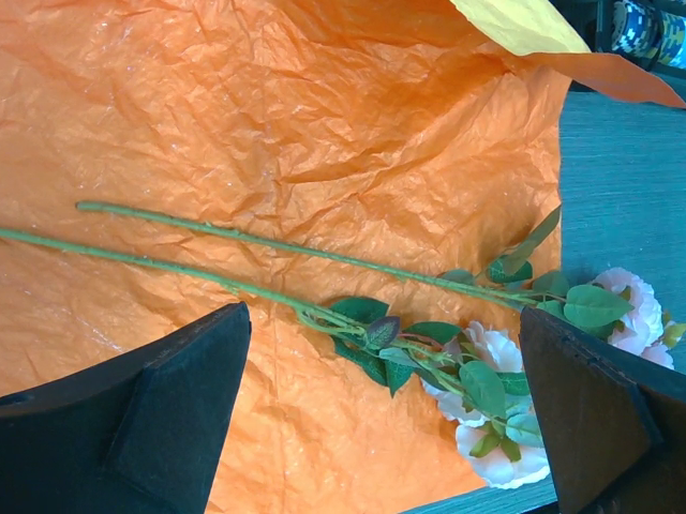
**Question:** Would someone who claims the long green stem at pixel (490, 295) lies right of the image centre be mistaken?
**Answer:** No

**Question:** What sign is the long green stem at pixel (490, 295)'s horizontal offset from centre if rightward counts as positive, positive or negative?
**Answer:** Positive

